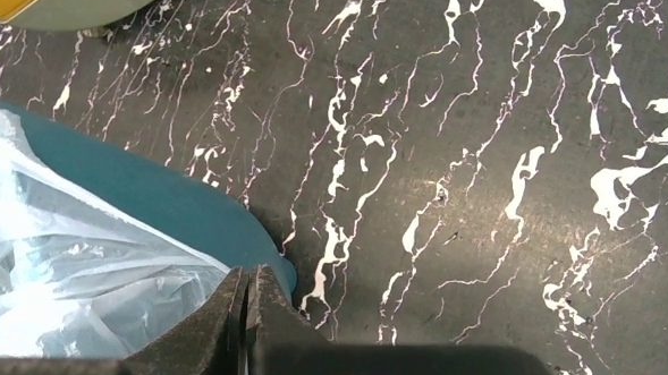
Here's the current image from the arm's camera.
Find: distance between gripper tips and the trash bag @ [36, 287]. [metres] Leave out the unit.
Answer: 0.061
